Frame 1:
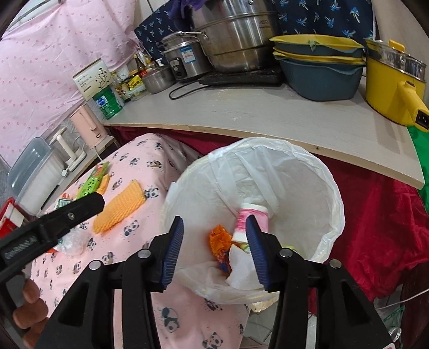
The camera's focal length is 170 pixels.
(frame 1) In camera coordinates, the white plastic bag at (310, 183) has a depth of 0.236 metres.
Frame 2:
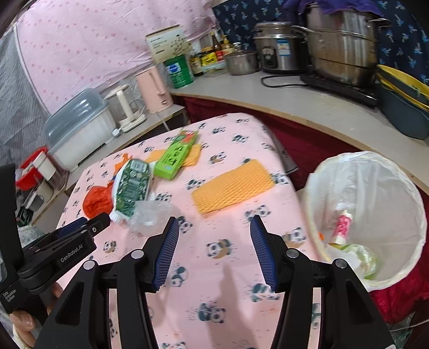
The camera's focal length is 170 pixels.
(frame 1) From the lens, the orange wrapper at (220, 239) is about 0.332 metres away.
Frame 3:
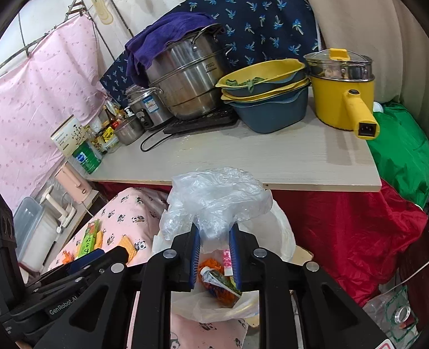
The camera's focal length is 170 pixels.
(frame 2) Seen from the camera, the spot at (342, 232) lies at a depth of 0.293 metres.
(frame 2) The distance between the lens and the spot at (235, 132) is 0.413 metres.
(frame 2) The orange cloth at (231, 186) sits 0.280 metres from the camera.
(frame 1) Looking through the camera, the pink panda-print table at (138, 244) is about 0.235 metres away.
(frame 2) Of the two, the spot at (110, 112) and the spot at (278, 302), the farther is the spot at (110, 112).
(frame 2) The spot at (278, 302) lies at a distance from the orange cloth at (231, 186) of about 0.189 metres.
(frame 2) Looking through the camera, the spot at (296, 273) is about 0.060 metres away.
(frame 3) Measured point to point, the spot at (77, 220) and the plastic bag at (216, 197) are 0.922 metres apart.
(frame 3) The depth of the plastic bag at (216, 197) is 0.123 metres.
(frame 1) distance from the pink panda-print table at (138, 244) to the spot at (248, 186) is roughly 0.236 metres
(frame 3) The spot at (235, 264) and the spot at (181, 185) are 0.078 metres apart.
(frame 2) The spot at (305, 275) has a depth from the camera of 0.057 metres.
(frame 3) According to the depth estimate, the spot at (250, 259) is 0.076 metres from the camera.
